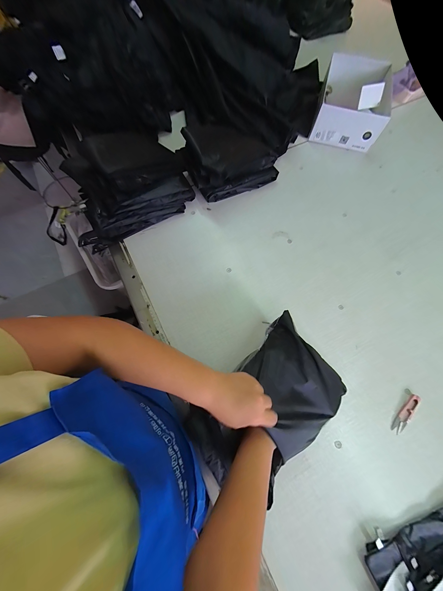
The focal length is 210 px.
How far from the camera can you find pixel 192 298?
596 mm

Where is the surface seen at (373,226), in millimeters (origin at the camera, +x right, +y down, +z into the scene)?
(501, -227, 692)

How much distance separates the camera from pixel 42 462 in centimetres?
16.4

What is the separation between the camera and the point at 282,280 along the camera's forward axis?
612 mm

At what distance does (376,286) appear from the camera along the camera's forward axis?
2.015ft

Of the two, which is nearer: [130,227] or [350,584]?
[350,584]

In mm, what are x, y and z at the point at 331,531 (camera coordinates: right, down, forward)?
(217, 464, 413)

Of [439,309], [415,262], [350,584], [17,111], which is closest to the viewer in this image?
[350,584]

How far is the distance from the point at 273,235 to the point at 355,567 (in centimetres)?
75.6

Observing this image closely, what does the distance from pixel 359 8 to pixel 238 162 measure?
5.543 feet

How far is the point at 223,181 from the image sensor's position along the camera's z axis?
639 millimetres

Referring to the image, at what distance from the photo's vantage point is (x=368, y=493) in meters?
0.44

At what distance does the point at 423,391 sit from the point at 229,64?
4.532ft

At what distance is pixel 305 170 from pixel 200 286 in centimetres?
61.4

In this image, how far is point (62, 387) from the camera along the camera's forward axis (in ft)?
0.62

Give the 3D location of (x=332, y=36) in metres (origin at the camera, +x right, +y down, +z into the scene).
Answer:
(0.689, -1.612, 1.308)

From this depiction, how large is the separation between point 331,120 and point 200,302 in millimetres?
845

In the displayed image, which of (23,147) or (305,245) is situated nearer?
(305,245)

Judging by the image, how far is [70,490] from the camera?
0.541ft

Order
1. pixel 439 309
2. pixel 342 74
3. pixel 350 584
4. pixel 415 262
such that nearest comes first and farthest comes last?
pixel 350 584 → pixel 439 309 → pixel 415 262 → pixel 342 74

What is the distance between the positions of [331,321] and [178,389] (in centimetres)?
44.7

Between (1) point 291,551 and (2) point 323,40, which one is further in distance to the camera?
(2) point 323,40

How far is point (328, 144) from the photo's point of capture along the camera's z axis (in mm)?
855
